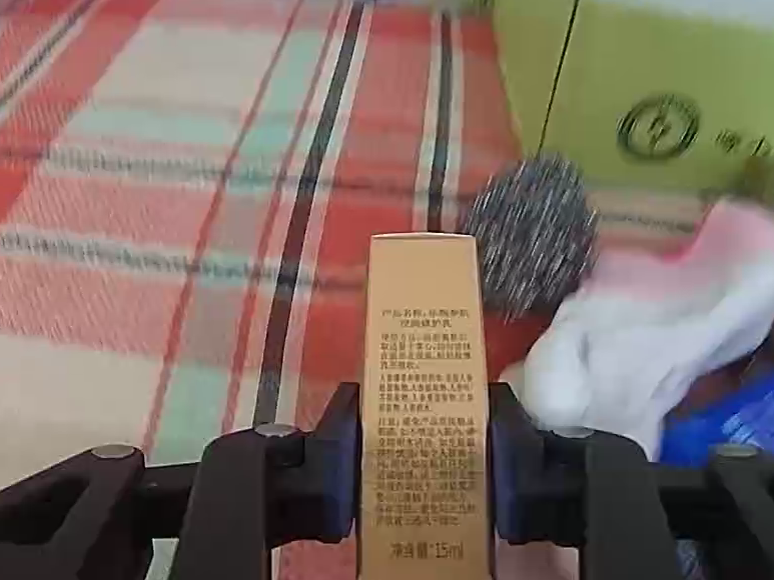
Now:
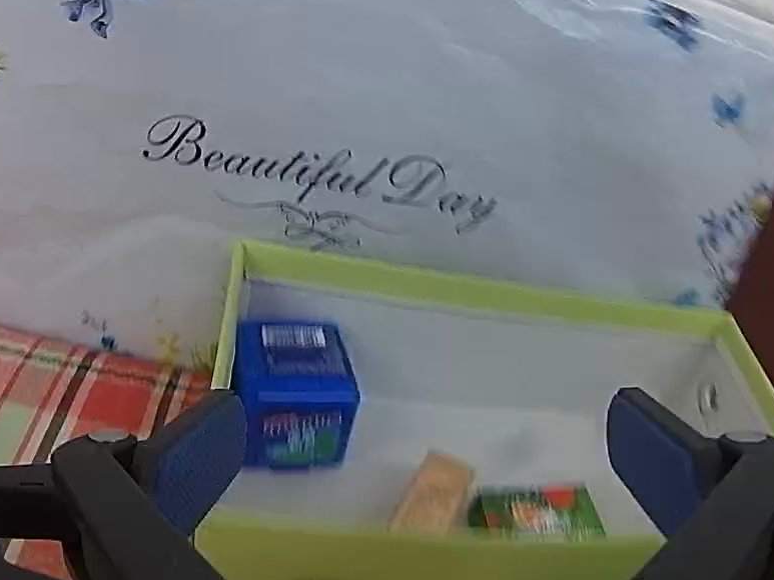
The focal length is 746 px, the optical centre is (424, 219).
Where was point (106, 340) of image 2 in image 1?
out of view
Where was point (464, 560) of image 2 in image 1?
out of view
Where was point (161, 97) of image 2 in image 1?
out of view
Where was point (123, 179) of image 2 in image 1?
out of view
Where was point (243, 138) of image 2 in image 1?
out of view
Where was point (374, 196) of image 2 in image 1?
out of view
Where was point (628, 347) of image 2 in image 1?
out of view
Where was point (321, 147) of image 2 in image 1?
out of view
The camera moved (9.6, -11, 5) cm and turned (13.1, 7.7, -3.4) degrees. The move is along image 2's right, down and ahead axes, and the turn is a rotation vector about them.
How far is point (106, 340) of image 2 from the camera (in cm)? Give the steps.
Same point in image 1: out of view, so can't triangulate
Depth ~ 39.8 cm
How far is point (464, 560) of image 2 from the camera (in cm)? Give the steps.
Same point in image 1: out of view, so can't triangulate
Depth ~ 24.6 cm
